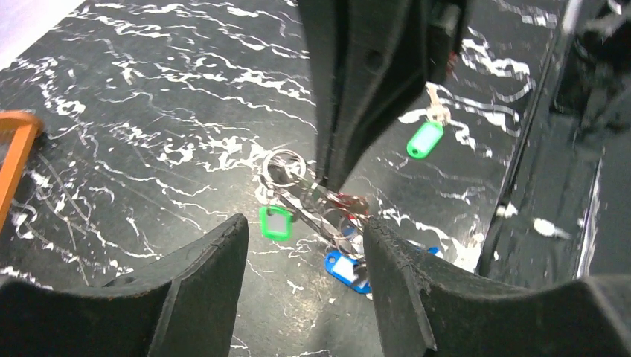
In a horizontally flipped, selfie-style version of this photo, is the green tag at 428,135 on the right or left?
Left
If the image were rotated 180 degrees, which side would the green tag at 428,135 be on, right or left?
Left
